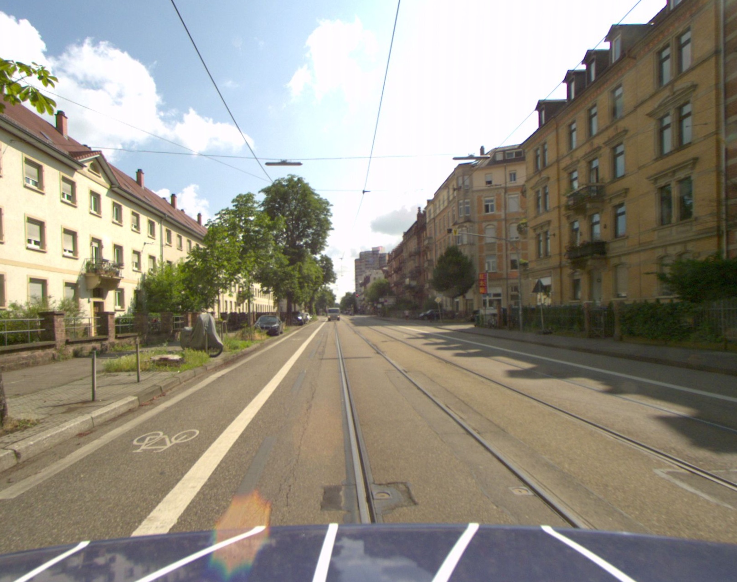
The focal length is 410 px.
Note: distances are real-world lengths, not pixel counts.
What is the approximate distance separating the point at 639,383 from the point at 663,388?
0.71 m

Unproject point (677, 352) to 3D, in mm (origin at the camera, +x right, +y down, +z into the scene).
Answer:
(9201, 1910, 13316)

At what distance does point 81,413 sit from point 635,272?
27.6 m

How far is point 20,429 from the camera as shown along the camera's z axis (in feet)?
17.6

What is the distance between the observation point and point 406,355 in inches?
576

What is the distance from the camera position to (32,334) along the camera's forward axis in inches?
452

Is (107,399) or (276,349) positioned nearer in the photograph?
(107,399)

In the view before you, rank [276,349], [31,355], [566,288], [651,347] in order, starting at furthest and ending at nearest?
[566,288] > [276,349] > [651,347] > [31,355]

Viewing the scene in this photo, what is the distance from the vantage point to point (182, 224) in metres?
38.5

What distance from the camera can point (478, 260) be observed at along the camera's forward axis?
2195 inches

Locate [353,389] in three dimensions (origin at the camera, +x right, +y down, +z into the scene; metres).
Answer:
(-0.37, 2.07, 8.54)

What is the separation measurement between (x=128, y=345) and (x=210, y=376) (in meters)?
8.00

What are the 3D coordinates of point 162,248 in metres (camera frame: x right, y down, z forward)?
(-18.04, -3.65, 34.82)

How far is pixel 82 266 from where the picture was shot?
23158 millimetres

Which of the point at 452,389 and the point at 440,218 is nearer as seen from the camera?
the point at 452,389

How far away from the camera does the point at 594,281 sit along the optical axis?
29.5 m

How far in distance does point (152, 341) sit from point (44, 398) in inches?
471

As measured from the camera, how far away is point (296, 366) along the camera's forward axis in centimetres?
1261

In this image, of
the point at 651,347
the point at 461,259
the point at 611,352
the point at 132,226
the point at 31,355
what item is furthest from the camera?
the point at 461,259

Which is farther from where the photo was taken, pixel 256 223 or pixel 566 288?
pixel 566 288

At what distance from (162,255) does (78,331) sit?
62.9 feet

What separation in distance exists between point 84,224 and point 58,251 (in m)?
3.07

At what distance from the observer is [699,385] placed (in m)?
8.88
